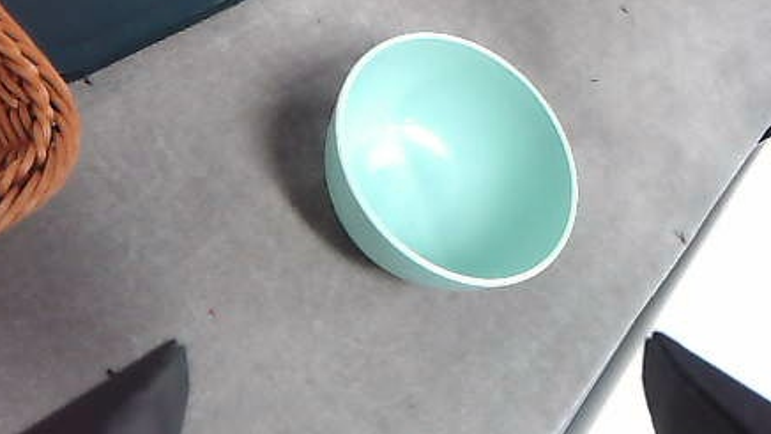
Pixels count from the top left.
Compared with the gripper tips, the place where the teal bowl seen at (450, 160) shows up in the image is higher.
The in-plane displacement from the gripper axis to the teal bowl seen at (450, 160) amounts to 1.5 centimetres to the right and 6.9 centimetres down.
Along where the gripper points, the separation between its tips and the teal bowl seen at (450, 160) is 27.8 centimetres.
